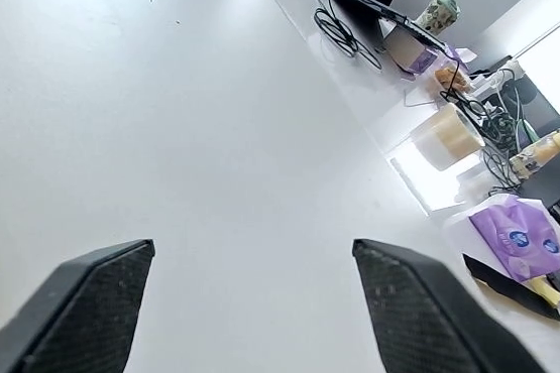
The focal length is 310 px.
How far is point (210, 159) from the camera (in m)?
0.200
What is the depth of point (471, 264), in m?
0.380
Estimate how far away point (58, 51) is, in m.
0.175
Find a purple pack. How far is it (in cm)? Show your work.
Pixel: (516, 229)
Opposite edges: (498, 204), (544, 273)
Apparent size = sqrt((544 - 498)^2 + (273 - 204)^2) = 83 px
Real size: about 11.5 cm
Distance from the camera = focal length * real size / apparent size = 310 * 11.5 / 83 = 43.0 cm
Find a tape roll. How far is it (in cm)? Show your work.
Pixel: (446, 137)
Opposite edges: (429, 117), (461, 158)
Apparent size = sqrt((461 - 429)^2 + (158 - 117)^2) = 52 px
Real size: about 10.2 cm
Distance from the camera = focal length * real size / apparent size = 310 * 10.2 / 52 = 60.8 cm
